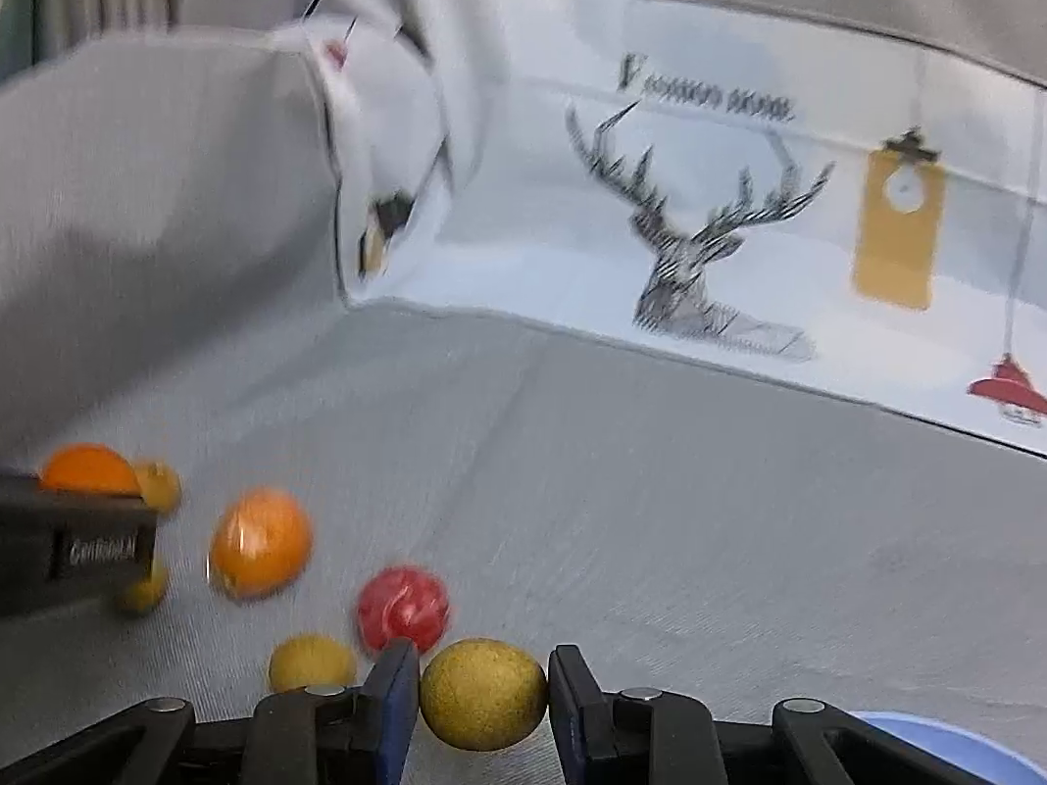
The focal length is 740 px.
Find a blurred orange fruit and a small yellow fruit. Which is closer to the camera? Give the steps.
Blurred orange fruit: at (260, 542), depth: about 25.5 cm
Small yellow fruit: at (312, 662), depth: about 22.2 cm
Depths: 22.2 < 25.5
Closer to the camera: small yellow fruit
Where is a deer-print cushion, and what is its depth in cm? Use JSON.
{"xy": [738, 223], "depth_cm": 48.8}
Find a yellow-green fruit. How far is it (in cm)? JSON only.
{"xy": [483, 694], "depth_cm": 13.1}
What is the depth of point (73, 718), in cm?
21.4
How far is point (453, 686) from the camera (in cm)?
13.2
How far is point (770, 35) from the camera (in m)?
0.429
